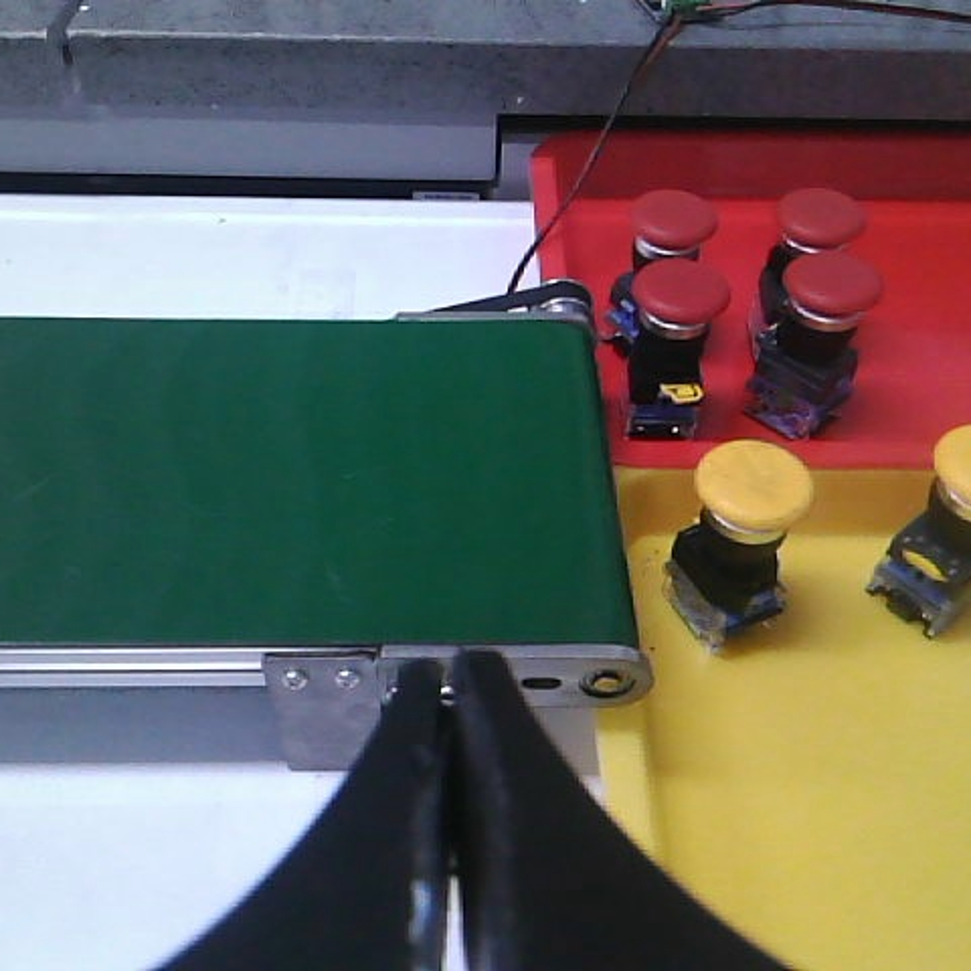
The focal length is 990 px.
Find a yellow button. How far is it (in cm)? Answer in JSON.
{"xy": [751, 484], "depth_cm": 32.3}
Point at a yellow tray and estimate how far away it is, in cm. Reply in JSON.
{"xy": [872, 789], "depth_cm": 33.2}
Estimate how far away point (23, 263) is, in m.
0.533
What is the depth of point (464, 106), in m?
0.526
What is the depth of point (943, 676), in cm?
36.1
